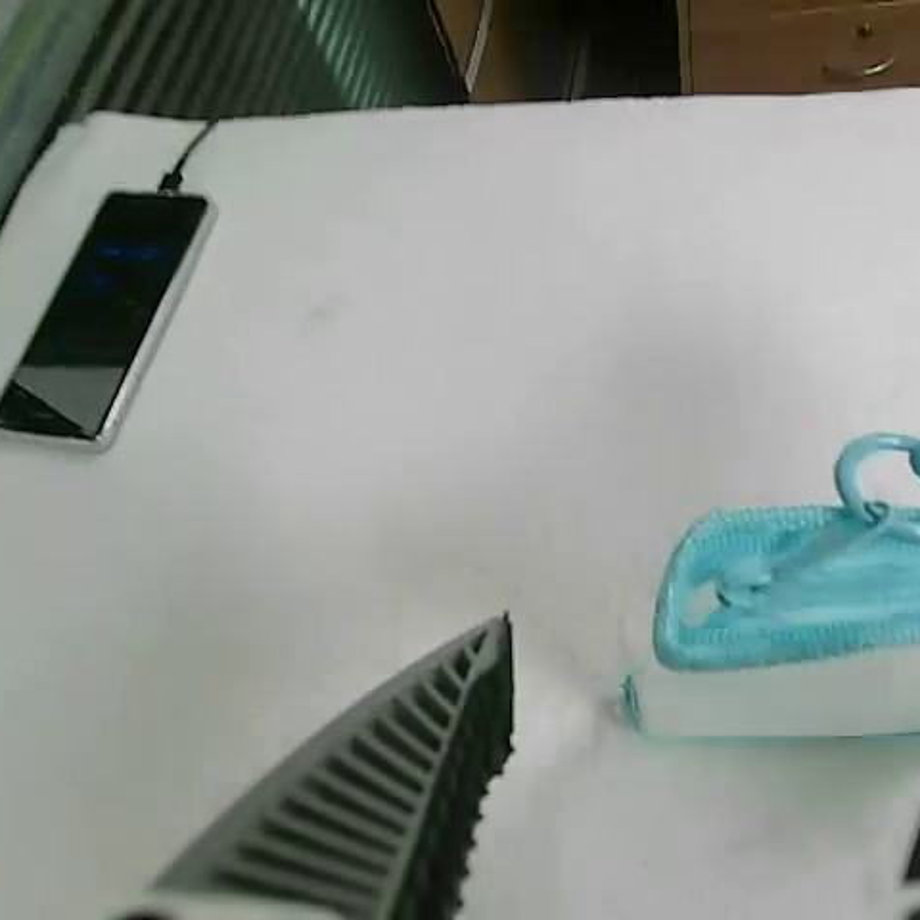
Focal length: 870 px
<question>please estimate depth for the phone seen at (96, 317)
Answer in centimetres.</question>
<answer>42.9 centimetres</answer>
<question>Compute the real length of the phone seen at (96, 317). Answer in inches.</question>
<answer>5.8 inches</answer>
